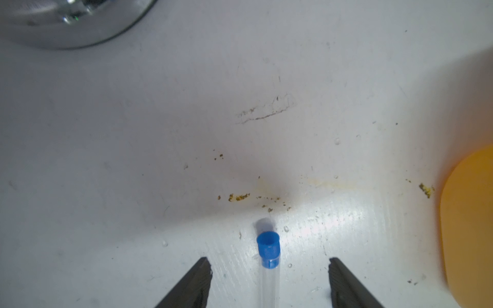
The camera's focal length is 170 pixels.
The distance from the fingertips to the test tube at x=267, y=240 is 29 millimeters.
